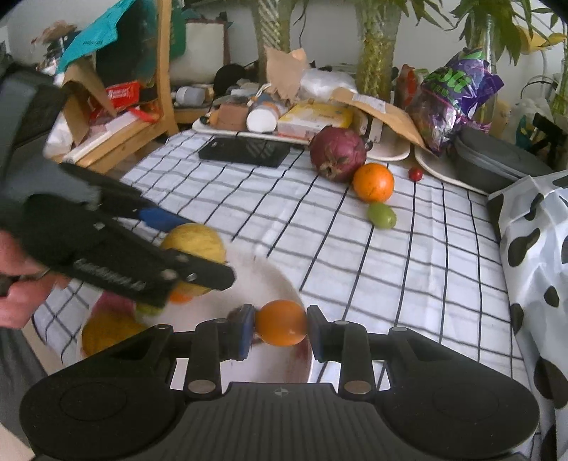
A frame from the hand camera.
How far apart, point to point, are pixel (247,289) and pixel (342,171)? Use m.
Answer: 0.194 m.
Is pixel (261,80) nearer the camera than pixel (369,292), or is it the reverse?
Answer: Pixel (369,292).
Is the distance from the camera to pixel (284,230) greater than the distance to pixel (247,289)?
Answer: Yep.
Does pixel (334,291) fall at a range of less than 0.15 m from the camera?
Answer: Nope.
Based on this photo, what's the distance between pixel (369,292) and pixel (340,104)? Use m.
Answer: 0.388 m.
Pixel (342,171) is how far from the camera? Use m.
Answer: 0.324 m.
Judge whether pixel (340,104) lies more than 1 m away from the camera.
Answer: Nope.
